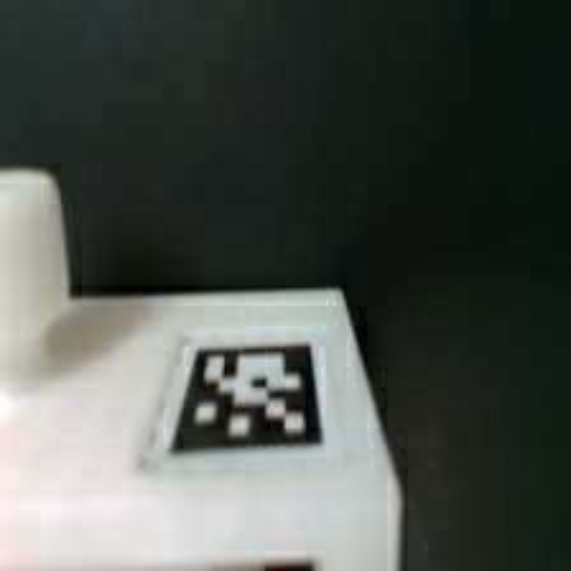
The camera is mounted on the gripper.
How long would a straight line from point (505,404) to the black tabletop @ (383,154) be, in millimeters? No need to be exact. 46 millimetres
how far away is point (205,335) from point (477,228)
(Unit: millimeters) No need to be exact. 60 millimetres
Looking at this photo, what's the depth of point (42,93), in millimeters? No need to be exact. 81 millimetres
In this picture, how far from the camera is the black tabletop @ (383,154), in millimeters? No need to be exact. 85 millimetres
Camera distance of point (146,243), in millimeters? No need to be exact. 87 millimetres
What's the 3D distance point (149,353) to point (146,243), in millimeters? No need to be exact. 19 millimetres
